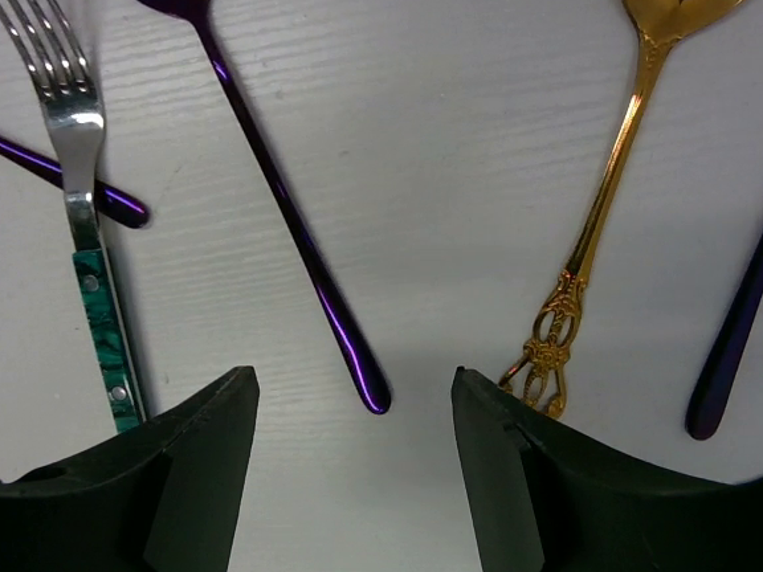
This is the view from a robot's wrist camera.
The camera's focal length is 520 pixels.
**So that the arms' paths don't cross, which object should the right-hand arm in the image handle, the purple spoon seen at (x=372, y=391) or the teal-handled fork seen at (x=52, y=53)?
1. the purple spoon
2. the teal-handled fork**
1. the purple spoon

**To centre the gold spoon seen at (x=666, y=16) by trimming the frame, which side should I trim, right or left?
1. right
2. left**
2. left

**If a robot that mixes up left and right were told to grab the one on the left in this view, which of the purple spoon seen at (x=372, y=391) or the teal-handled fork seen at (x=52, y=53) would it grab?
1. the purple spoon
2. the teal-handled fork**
1. the purple spoon

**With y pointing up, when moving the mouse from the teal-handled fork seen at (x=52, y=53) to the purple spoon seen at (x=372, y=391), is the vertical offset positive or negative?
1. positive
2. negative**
2. negative

